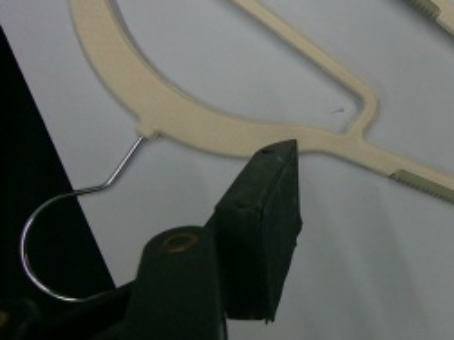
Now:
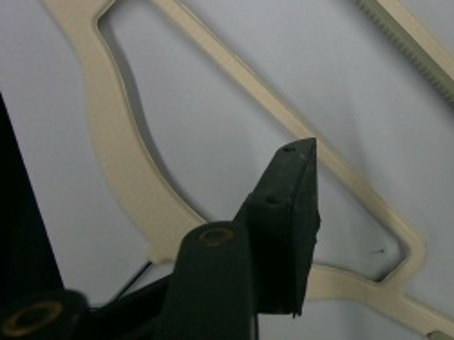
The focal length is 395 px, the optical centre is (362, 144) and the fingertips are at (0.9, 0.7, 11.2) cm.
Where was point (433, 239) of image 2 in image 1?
[384, 94]
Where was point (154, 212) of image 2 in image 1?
[142, 94]
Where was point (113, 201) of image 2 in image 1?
[103, 88]
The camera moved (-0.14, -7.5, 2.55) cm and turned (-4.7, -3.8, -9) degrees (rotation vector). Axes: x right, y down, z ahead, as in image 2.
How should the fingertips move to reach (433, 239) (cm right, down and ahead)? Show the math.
In image 1: (384, 94)
Lens distortion: small
Without the rotation = (384, 94) rotated by (4.7, 3.8, 9) degrees = (421, 67)
Shift in y = 67 - 239 = -172 px
Pixels from centre = 67 - 144 = -77 px
Depth = (focal length · move down - pixels from centre · move ahead) / shift = (395 · (-7.5) - (-77) · 2.55) / (-172) = (-2962.5 - (-196.35)) / (-172) = -2766.15 / (-172) = 16.1 cm
Right of the camera = (x - centre x) · depth / focal length = (433 - 362) · 16.1 / 395 = 2.9 cm
Down from the camera = (y - centre y) · depth / focal length = (239 - 144) · 16.1 / 395 = 3.9 cm
From the fingertips = (right, down, depth) - fingertips = (2.9, 3.9, 16.1) - (0.9, 0.7, 11.2) = (2.0, 3.2, 4.9) cm
Would closing now pinch that exact spot? no
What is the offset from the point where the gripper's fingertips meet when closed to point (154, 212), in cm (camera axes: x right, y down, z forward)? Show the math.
In image 1: (142, 94)
Lens distortion: small
Without the rotation = (142, 94) rotated by (4.7, 3.8, 9) degrees = (184, 32)
Shift in y = 32 - 212 = -180 px
Pixels from centre = 32 - 144 = -112 px
Depth = (focal length · move down - pixels from centre · move ahead) / shift = (395 · (-7.5) - (-112) · 2.55) / (-180) = (-2962.5 - (-285.6)) / (-180) = -2676.9 / (-180) = 14.9 cm
Right of the camera = (x - centre x) · depth / focal length = (154 - 362) · 14.9 / 395 = -7.8 cm
Down from the camera = (y - centre y) · depth / focal length = (212 - 144) · 14.9 / 395 = 2.6 cm
From the fingertips = (right, down, depth) - fingertips = (-7.8, 2.6, 14.9) - (0.9, 0.7, 11.2) = (-8.7, 1.9, 3.7) cm
Would closing now pinch that exact spot? no
